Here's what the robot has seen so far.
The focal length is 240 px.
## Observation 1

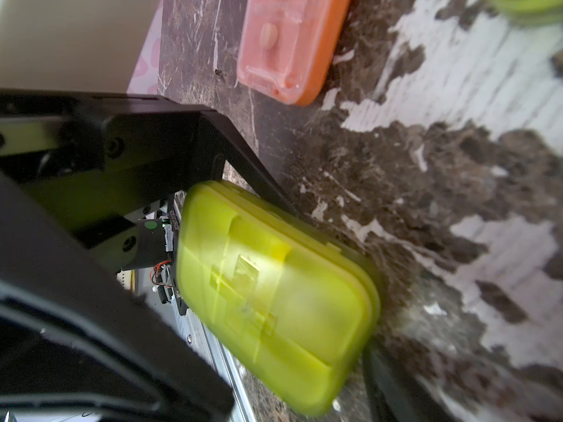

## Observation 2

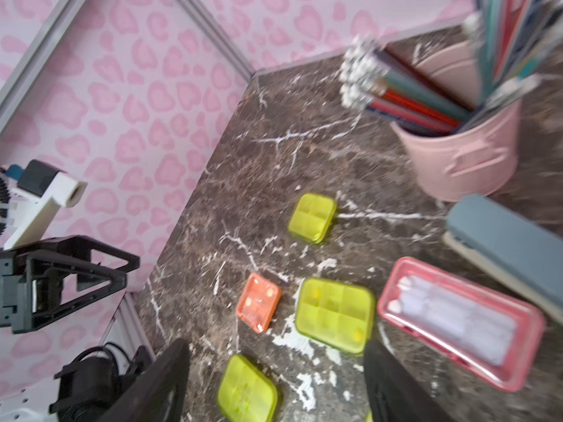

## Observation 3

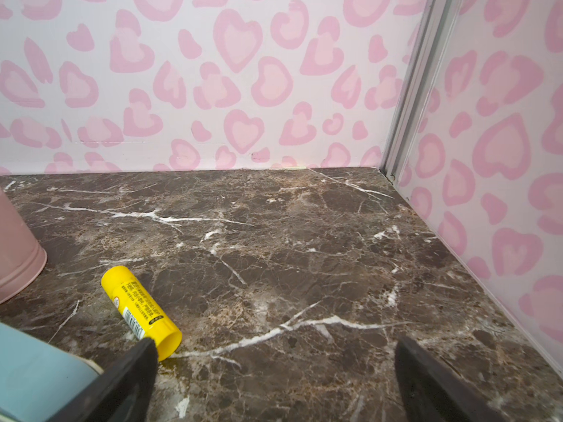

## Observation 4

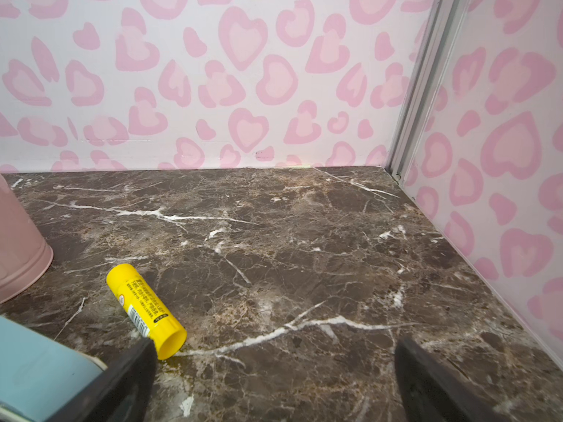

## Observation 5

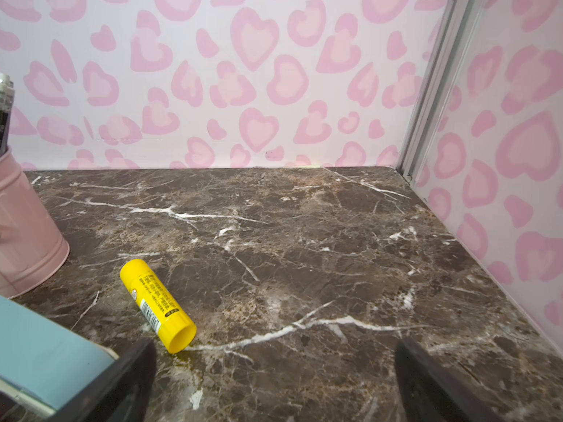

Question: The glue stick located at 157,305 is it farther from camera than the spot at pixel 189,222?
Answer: no

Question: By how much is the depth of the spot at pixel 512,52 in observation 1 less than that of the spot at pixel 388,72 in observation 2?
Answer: 14.2 cm

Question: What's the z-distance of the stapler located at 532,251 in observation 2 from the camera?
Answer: 18.7 cm

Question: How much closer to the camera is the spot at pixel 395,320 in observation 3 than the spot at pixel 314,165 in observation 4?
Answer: 27.1 cm

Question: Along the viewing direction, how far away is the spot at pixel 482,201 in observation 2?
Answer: 21.2 cm

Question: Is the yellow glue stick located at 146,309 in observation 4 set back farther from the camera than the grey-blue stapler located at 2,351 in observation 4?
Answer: yes

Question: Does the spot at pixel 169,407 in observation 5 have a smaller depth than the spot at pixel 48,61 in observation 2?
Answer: yes

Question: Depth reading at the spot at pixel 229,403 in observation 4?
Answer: 17.4 cm

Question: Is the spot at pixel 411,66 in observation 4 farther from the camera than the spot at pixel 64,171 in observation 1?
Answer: yes

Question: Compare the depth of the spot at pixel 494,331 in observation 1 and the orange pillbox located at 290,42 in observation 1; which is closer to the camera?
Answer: the spot at pixel 494,331 in observation 1

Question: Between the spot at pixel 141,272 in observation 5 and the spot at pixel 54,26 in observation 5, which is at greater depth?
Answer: the spot at pixel 54,26 in observation 5

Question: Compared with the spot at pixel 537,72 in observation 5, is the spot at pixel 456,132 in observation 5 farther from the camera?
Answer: yes

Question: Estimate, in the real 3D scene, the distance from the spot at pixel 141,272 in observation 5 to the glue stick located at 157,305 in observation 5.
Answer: 4.4 cm

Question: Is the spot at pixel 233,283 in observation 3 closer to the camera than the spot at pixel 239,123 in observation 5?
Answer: yes

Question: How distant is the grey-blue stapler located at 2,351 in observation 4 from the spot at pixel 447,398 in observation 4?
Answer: 22.7 cm

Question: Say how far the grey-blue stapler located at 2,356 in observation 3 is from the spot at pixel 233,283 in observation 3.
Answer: 16.4 cm

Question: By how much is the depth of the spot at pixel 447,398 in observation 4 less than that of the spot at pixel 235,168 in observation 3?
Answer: 42.0 cm

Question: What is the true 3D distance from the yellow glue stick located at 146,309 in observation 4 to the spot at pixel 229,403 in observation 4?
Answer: 9.4 cm

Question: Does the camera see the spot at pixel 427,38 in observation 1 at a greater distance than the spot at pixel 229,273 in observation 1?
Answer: no

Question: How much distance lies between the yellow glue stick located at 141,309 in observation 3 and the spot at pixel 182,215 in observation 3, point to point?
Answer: 15.6 cm

